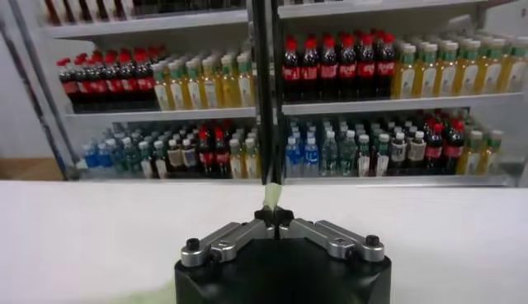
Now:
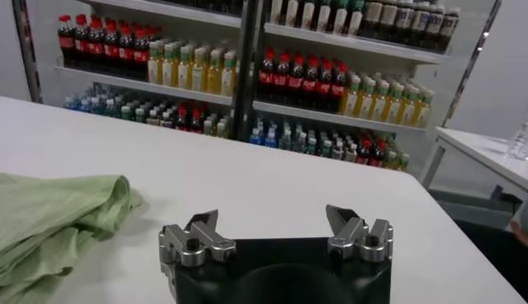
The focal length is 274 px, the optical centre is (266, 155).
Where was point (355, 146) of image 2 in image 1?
[421, 134]
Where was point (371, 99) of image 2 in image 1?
[435, 69]
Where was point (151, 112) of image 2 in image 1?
[170, 143]
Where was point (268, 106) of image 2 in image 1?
[301, 108]
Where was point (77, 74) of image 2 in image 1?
[87, 118]
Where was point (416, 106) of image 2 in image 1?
[502, 63]
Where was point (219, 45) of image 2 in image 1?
[231, 48]
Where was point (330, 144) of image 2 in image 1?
[387, 137]
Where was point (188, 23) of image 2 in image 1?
[192, 33]
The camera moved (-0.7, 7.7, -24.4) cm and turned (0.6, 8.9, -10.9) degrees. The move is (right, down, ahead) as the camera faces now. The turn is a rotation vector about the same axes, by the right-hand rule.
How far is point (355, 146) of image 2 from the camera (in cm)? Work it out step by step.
Match in image 1: (421, 134)
Lens distortion: small
Without the rotation = (421, 134) rotated by (-0.6, -8.9, 10.9) degrees = (370, 162)
Shift in y = 162 - 146 = 16 px
Pixels from centre = 162 - 155 = 7 px
Depth = (focal length × move down - pixels from centre × move ahead) / shift = (274 × 7.7 - 7 × (-24.4)) / 16 = (2109.8 - (-170.8)) / 16 = 2280.6 / 16 = 142.5 cm
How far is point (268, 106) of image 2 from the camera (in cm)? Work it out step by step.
Match in image 1: (301, 108)
Lens distortion: small
Without the rotation = (301, 108) rotated by (-0.6, -8.9, 10.9) degrees = (266, 115)
Shift in y = 115 - 106 = 9 px, too small to triangulate
Depth ≈ 132.8 cm
